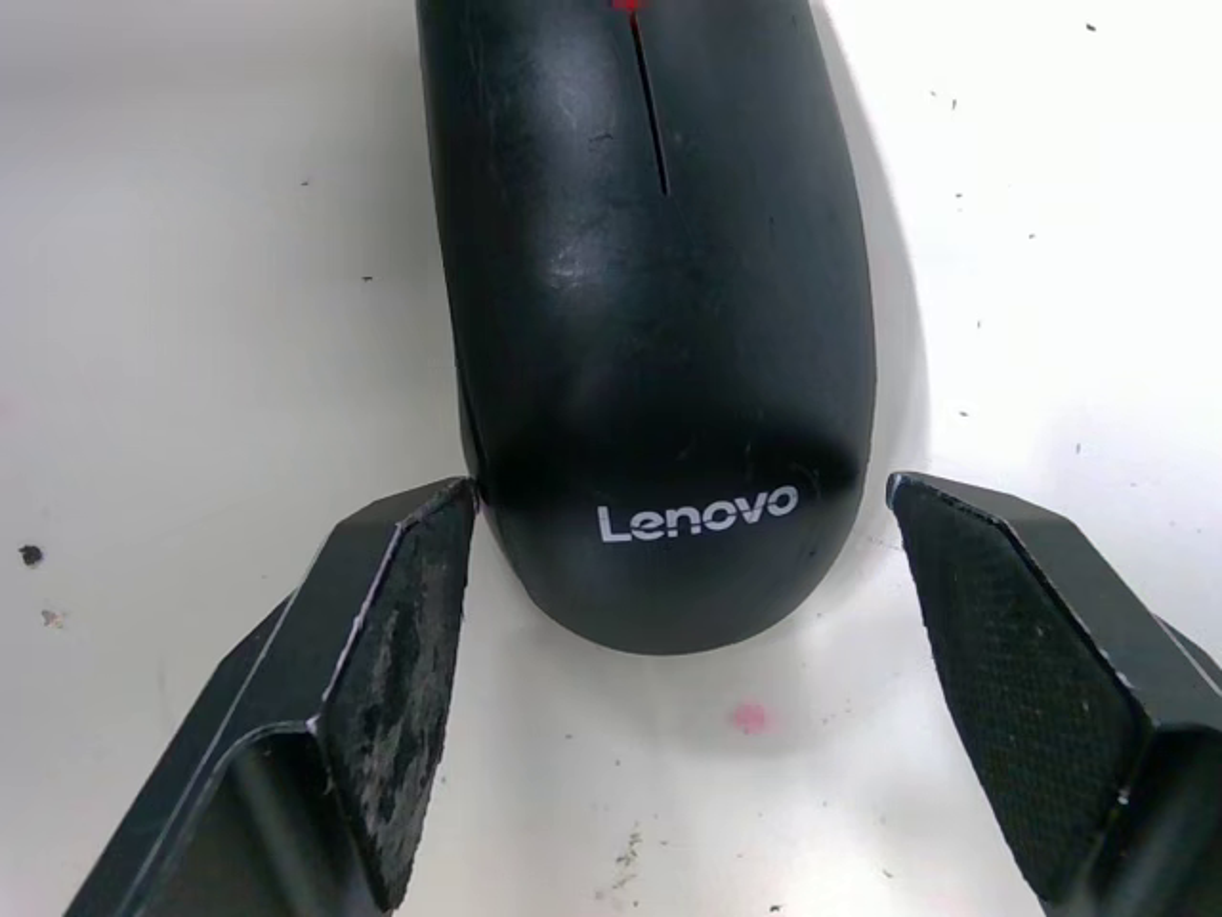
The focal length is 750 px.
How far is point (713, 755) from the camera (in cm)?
11.4
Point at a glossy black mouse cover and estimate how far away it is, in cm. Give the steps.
Pixel: (652, 218)
Opposite edges: (455, 337), (867, 289)
Size in pixels = √((867 - 455)² + (337 - 289)²) = 415 px
True size ≈ 5.8 cm
Depth = focal length · true size / size in pixels = 750 · 5.8 / 415 = 10.5 cm
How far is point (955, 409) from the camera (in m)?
0.126
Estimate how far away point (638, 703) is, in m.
0.114
